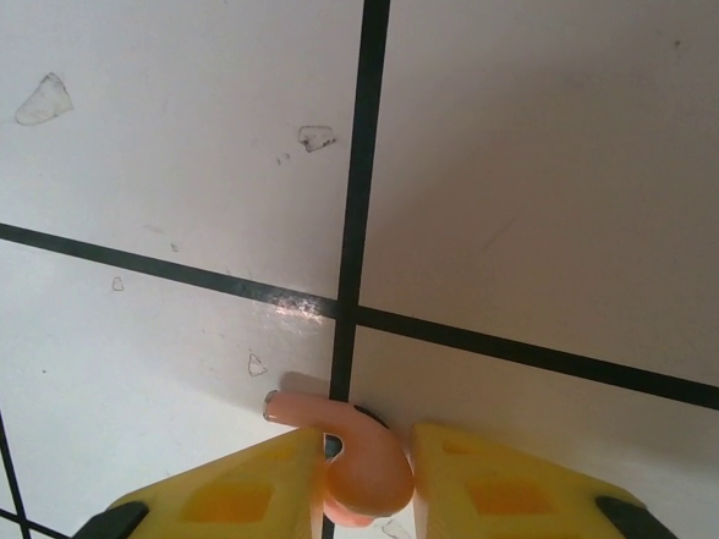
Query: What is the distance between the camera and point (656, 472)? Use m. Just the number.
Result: 0.080
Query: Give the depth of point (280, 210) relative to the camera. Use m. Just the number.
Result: 0.085
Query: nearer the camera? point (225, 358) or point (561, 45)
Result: point (561, 45)
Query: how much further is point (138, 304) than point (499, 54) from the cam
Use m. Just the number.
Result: 0.036
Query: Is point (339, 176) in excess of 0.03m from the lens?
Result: Yep.
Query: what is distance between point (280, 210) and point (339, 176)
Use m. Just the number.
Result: 0.013
